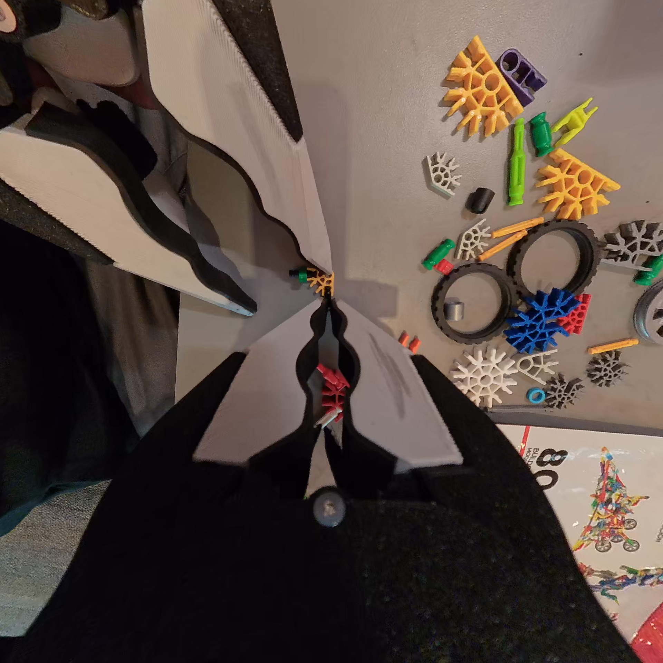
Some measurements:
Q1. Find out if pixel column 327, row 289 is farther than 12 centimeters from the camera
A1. Yes.

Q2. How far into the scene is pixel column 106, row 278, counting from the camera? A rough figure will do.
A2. Approximately 24 centimeters.

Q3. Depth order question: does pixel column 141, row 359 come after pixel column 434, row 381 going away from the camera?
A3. Yes.

